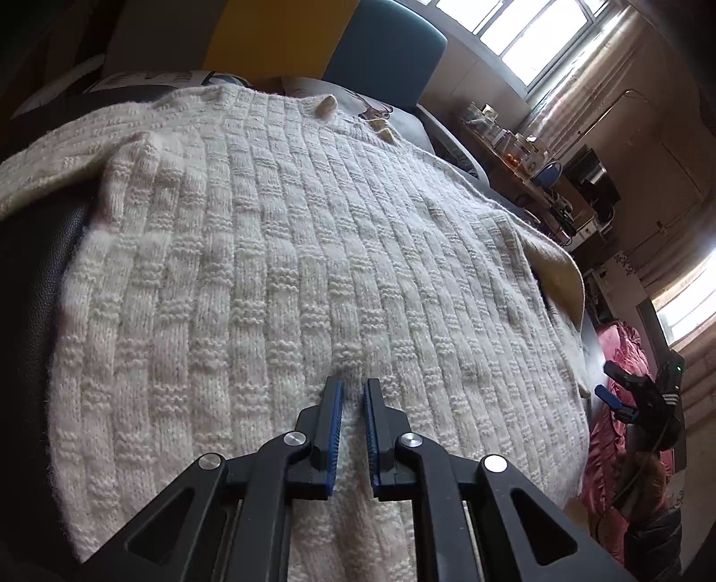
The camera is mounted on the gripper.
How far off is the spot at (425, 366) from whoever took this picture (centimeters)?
Looks like 15.5 centimeters.
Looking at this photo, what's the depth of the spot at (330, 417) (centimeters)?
9.3 centimeters.
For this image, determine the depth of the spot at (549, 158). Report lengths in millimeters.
1146 millimeters from the camera.
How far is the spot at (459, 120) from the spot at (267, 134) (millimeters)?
I'd say 1375 millimeters.
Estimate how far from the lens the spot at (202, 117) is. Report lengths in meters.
Roughly 0.178 meters.
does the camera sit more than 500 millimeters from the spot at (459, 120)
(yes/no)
yes
